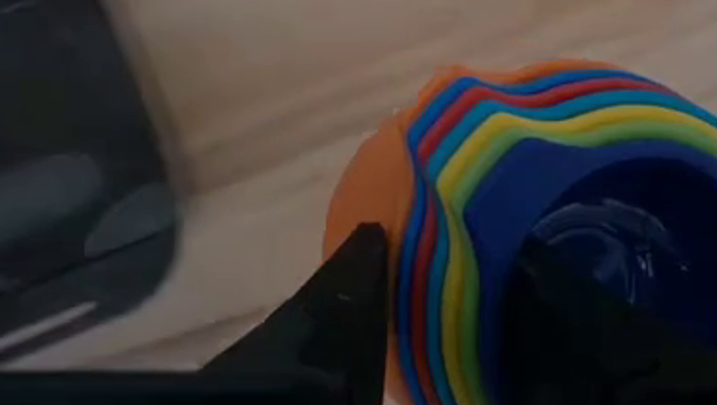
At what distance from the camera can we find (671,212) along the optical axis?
110mm

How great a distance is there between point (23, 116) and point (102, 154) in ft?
0.110

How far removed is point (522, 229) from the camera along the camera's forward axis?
0.291 feet

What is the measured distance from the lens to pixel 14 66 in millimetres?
249

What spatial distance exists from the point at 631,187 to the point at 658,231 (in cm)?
1.3

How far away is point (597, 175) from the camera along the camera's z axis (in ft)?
0.325

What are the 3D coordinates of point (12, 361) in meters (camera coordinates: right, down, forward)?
(-0.139, 0.063, 0.262)

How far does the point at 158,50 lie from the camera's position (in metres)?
0.254

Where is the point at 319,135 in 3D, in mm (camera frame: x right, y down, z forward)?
(-16, -29, 264)

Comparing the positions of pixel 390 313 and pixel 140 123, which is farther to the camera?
pixel 140 123

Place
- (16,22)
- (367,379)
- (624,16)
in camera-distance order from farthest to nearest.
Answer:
1. (624,16)
2. (16,22)
3. (367,379)

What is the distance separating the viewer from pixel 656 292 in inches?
4.64

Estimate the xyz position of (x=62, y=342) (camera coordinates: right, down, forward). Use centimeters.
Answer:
(-12.0, 5.6, 26.3)

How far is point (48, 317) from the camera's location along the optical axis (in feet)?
0.857

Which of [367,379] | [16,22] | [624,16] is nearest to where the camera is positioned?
[367,379]

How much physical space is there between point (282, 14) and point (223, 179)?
0.073m

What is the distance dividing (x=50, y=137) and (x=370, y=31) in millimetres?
137

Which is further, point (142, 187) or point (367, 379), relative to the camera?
point (142, 187)

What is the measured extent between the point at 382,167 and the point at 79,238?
192 mm

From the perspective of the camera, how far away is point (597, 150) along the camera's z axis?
9.4 cm

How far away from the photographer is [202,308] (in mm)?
267

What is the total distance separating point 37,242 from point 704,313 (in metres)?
0.241

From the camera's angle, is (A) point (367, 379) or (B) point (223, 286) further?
(B) point (223, 286)
